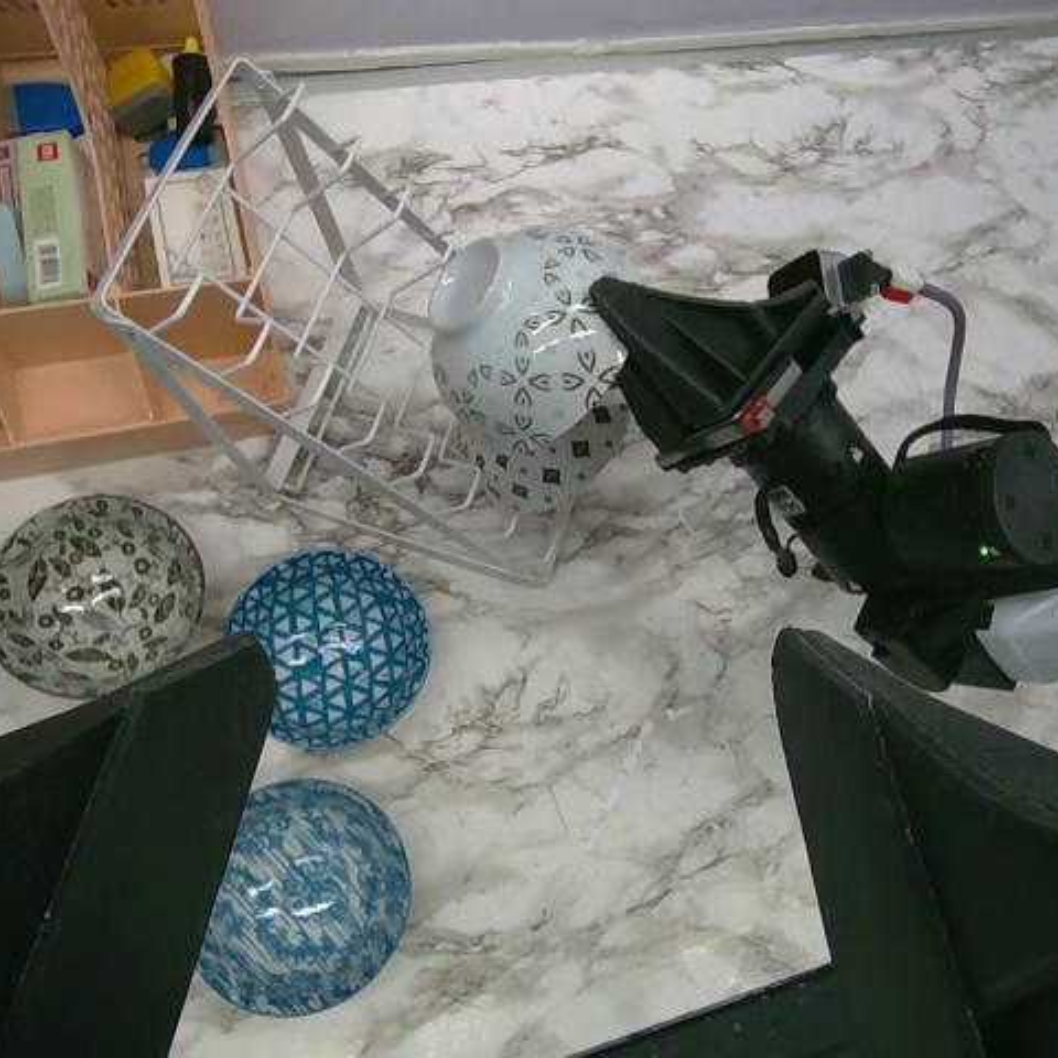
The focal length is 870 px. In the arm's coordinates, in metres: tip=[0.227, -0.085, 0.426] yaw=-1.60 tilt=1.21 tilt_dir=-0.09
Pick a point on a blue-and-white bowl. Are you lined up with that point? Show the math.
Blue-and-white bowl: at (314, 904)
Spot straight below the gripper: (438, 786)
Gap right in the picture ≈ -0.069 m
Gap up in the picture ≈ -0.068 m
Picture right, in the arm's axes = (cos(yaw), sin(yaw)) = (cos(-1.60), sin(-1.60)) = (-0.029, -1.000)
Picture up, in the arm's axes = (-sin(yaw), cos(yaw)) = (1.000, -0.029)
Move = gap right · picture right + gap up · picture up = -0.069 · (-0.029, -1.000) + (-0.068) · (1.000, -0.029) = (-0.066, 0.071) m
Target = tip + move = (0.227, -0.085) + (-0.066, 0.071) = (0.161, -0.014) m
Length of the move = √((-0.066)² + 0.071²) = 0.097 m
Lined up (within 0.02 m)? 0.097 ≥ 0.02, so no
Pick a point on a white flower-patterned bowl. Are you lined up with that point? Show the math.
White flower-patterned bowl: at (527, 358)
Spot straight below the gripper: (438, 786)
Gap right in the picture ≈ 0.025 m
Gap up in the picture ≈ 0.171 m
Picture right, in the arm's axes = (cos(yaw), sin(yaw)) = (cos(-1.60), sin(-1.60)) = (-0.029, -1.000)
Picture up, in the arm's axes = (-sin(yaw), cos(yaw)) = (1.000, -0.029)
Move = gap right · picture right + gap up · picture up = 0.025 · (-0.029, -1.000) + 0.171 · (1.000, -0.029) = (0.170, -0.030) m
Target = tip + move = (0.227, -0.085) + (0.170, -0.030) = (0.397, -0.115) m
Length of the move = √(0.170² + (-0.030)²) = 0.173 m
Lined up (within 0.02 m)? 0.173 ≥ 0.02, so no
